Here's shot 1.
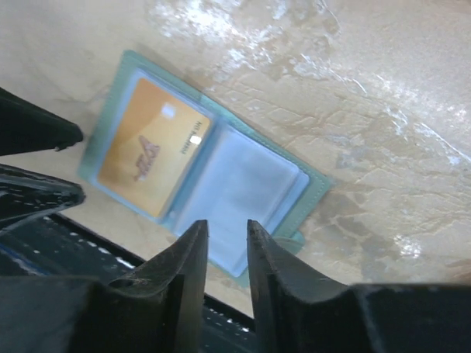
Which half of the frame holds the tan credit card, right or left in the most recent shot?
Left
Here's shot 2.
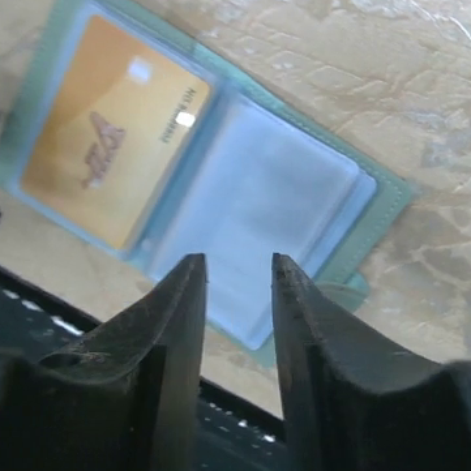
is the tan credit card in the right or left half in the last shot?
Left
